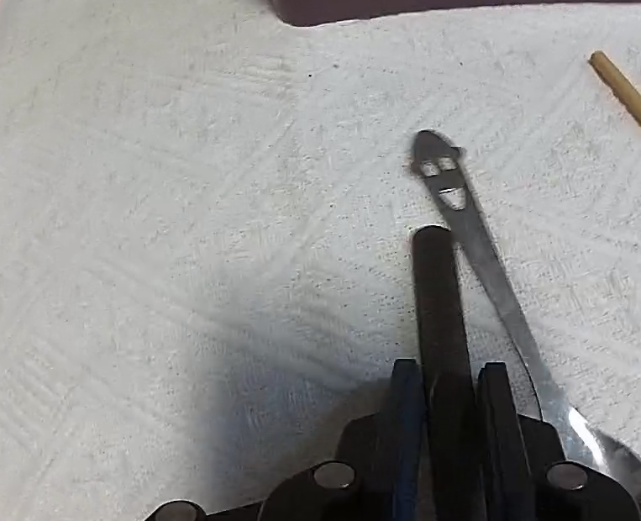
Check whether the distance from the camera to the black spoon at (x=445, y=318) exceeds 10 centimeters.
Yes.
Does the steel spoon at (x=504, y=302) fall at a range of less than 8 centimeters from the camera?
No.
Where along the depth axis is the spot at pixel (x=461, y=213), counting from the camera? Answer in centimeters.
I'd estimate 14.6 centimeters.
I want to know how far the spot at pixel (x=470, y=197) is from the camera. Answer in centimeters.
Around 14.8 centimeters.
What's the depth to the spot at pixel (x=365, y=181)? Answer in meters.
Depth: 0.158 meters.
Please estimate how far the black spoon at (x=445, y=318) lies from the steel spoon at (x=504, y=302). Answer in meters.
About 0.017 meters apart.
